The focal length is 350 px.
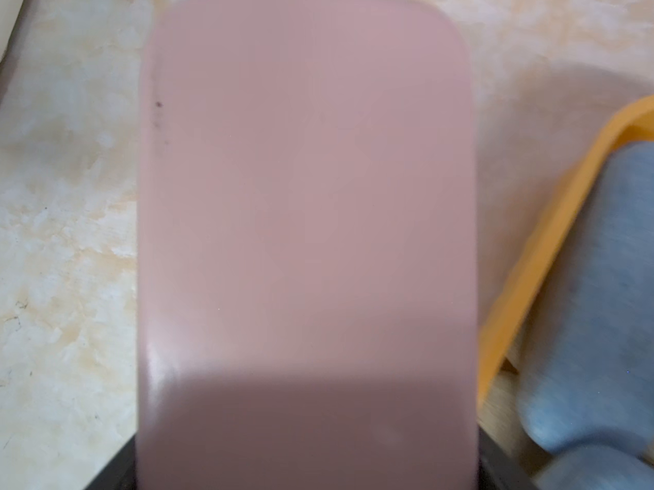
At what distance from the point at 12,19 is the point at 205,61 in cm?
38.1

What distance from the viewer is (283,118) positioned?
6.9 centimetres

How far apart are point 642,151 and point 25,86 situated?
1.538 ft

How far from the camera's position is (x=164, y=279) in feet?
0.225

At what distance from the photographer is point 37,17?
0.316 metres

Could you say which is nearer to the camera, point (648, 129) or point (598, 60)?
point (648, 129)

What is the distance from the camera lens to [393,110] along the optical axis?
0.071 m

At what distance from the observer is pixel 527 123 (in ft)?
0.917

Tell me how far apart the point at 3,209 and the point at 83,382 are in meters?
0.157

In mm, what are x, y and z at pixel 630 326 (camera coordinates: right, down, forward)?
(144, 36, 175)

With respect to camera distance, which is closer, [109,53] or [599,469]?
[599,469]

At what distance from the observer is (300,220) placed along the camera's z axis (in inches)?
2.76

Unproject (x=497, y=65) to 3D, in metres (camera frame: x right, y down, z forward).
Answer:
(0.141, -0.139, 0.290)

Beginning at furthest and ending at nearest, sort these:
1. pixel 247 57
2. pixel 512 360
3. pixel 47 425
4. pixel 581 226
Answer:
pixel 47 425 → pixel 512 360 → pixel 581 226 → pixel 247 57

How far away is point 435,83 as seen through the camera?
0.236 feet

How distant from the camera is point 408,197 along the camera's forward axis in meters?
0.072

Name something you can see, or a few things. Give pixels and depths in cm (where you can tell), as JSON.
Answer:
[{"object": "tub", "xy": [576, 186], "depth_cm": 19.4}, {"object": "smooth pink glasses case", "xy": [308, 224]}]

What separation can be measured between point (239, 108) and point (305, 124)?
0.014 metres
